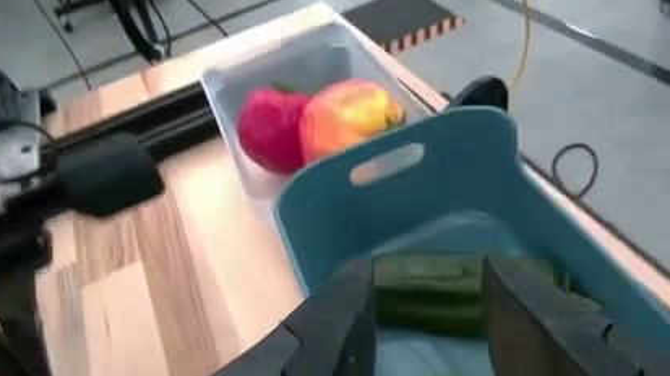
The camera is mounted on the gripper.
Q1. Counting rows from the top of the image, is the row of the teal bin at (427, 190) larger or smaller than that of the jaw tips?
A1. smaller

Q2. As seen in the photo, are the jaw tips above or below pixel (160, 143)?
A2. below

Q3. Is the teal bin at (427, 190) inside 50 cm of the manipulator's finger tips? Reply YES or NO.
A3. YES

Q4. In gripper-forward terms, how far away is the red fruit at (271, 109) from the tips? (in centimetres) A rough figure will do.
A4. 27

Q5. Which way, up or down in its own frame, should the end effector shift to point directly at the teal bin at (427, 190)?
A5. down

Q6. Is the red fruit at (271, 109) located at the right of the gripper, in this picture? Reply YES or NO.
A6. NO

